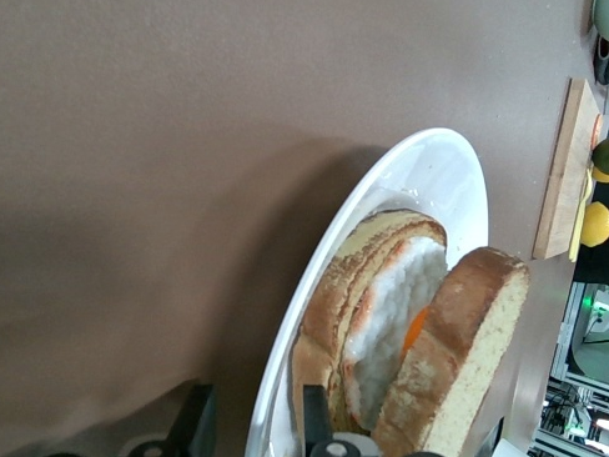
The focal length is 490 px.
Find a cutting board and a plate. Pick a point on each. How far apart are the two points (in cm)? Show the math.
Cutting board: at (579, 125), depth ≈ 65.1 cm
Plate: at (429, 174), depth ≈ 22.4 cm
Offset in the image plane ≈ 35.0 cm
Depth offset = 65.1 − 22.4 = 42.7 cm
Distance = √(offset in the image plane² + depth offset²) = √(35.0² + 42.7²) = 55.2 cm
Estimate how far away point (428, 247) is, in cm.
21.3
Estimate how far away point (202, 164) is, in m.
0.143
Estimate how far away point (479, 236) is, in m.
0.284
